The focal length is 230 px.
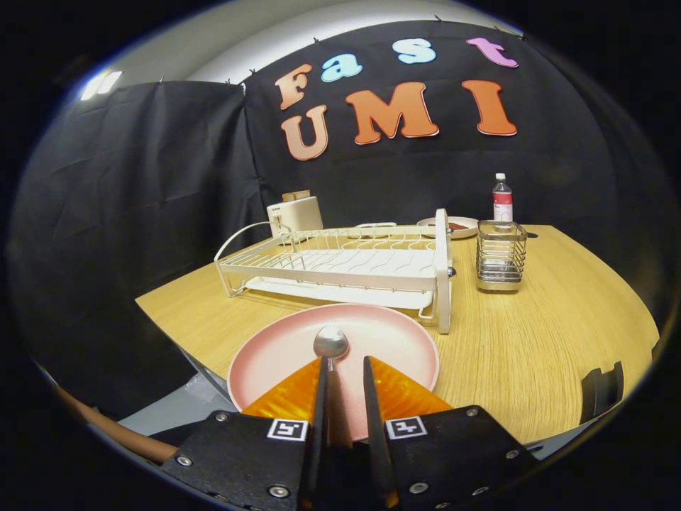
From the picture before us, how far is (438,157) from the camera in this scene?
71.3 centimetres

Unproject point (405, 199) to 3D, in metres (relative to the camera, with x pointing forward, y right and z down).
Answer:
(0.835, 0.245, -0.243)

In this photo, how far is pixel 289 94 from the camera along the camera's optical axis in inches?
35.49

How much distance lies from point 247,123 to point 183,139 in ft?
1.41

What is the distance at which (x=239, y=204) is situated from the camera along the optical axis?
112.7 cm

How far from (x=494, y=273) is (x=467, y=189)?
570 millimetres

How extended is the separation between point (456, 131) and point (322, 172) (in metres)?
0.60

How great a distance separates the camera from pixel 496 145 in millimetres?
584

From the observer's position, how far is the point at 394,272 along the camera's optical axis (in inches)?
15.27

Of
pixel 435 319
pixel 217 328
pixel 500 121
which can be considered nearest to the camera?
pixel 435 319

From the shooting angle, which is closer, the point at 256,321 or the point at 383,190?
the point at 256,321

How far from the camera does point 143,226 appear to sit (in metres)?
0.74

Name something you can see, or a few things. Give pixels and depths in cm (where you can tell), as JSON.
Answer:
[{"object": "cream toaster", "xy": [294, 213], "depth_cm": 72.9}, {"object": "small bottle", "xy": [502, 199], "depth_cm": 52.4}, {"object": "shiny metal spoon", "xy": [330, 344], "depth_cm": 20.3}, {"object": "light wooden table", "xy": [541, 341]}, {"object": "white wire dish rack", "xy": [342, 266]}, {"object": "metal mesh basket", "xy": [501, 255]}]

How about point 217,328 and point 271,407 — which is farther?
point 217,328

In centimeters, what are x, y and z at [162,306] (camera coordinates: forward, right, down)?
(42.3, -42.6, 13.5)

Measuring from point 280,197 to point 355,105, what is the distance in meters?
0.64

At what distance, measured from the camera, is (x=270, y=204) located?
1.20 meters

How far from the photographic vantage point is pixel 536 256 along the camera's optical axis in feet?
1.16
